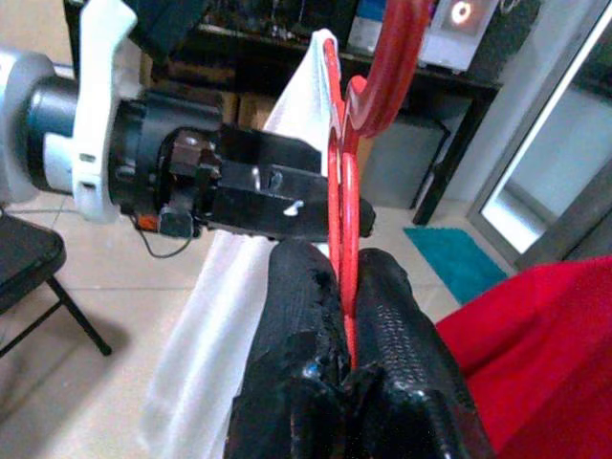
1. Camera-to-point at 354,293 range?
7.7 cm.
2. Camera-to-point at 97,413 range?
84.5 cm.
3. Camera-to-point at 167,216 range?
14.6 cm.
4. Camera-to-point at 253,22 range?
107.7 cm.
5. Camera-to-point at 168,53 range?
15.5 cm.
